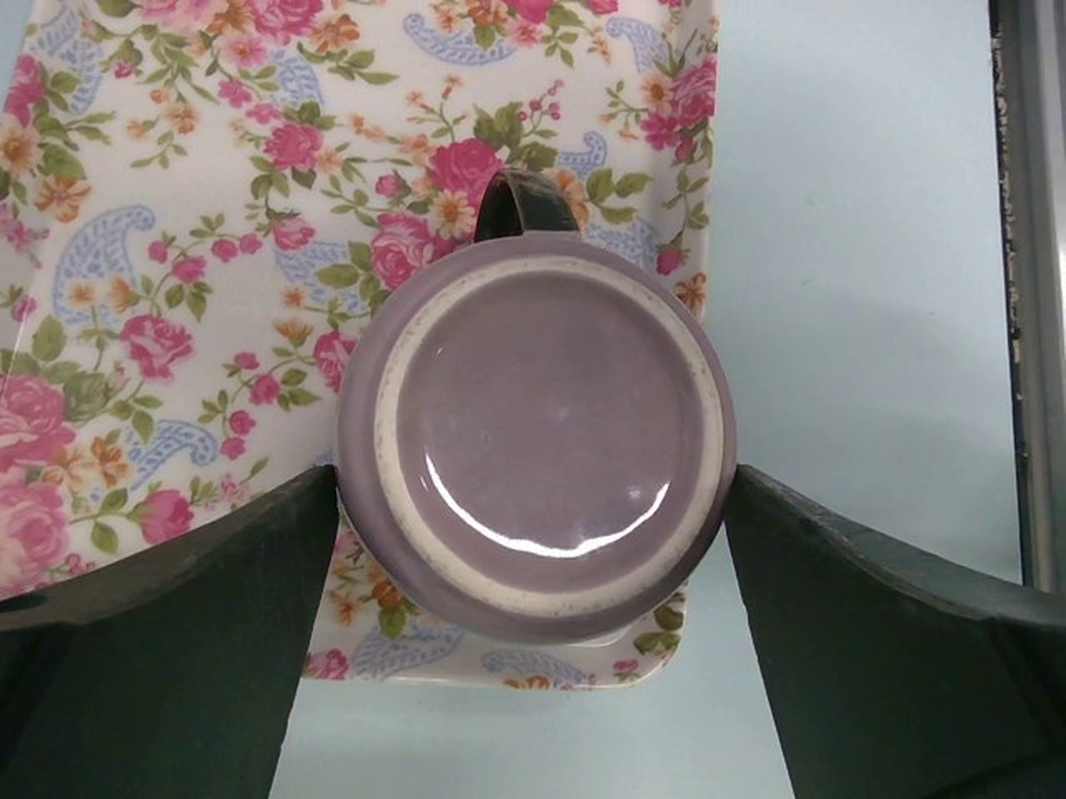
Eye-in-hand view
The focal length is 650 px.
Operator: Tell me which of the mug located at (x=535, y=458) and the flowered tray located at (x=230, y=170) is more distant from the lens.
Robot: The flowered tray is more distant.
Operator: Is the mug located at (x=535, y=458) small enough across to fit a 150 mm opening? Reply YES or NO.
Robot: YES
